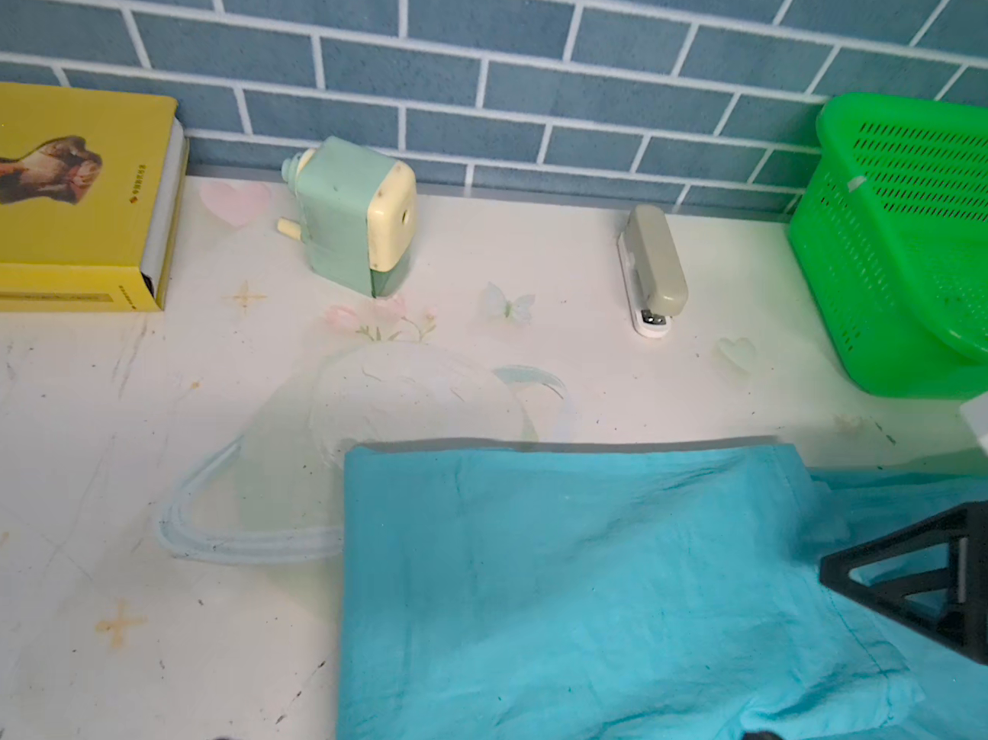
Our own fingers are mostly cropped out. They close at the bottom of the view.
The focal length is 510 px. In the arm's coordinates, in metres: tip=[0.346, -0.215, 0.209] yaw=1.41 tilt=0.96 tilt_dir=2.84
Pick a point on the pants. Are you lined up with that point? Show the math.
Pants: pixel (570, 595)
Spot straight below the gripper: (428, 728)
Offset right in the image ≈ 0.078 m
Offset up in the image ≈ 0.063 m
Image right, in the arm's axes = (cos(yaw), sin(yaw)) = (cos(1.41), sin(1.41)) = (0.160, 0.987)
Image up, in the arm's axes = (-sin(yaw), cos(yaw)) = (-0.987, 0.160)
Move = offset right × image right + offset up × image up = 0.078 × (0.160, 0.987) + 0.063 × (-0.987, 0.160) = (-0.050, 0.087) m
Target = tip + move = (0.346, -0.215) + (-0.050, 0.087) = (0.296, -0.128) m
Length of the move = √((-0.050)² + 0.087²) = 0.100 m
Lined up (within 0.02 m)? 0.100 ≥ 0.02, so no
